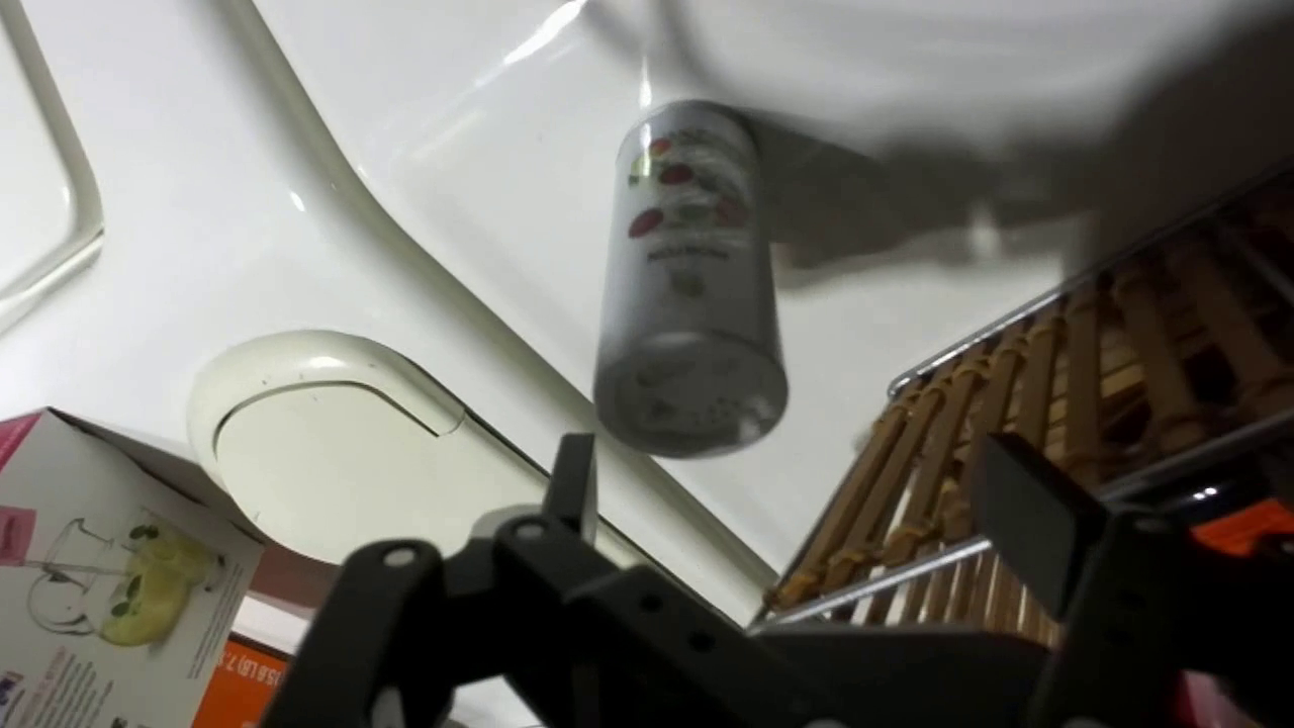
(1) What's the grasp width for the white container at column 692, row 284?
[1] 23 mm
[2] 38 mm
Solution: 2
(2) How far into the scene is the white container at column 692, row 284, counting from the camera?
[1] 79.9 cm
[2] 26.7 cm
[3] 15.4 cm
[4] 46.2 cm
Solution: 3
